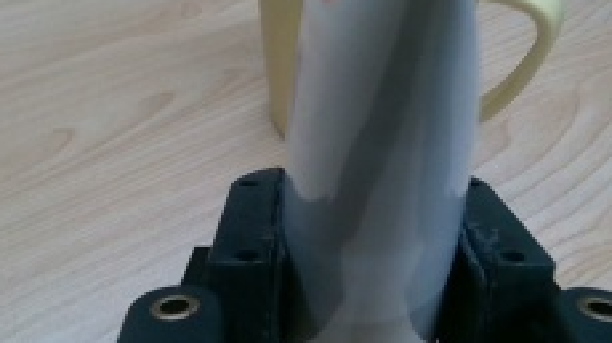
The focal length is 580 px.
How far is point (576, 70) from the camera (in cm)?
31.2
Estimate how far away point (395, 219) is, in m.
0.072
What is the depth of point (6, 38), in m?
0.299
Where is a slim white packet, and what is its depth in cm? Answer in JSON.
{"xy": [381, 128], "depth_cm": 6.6}
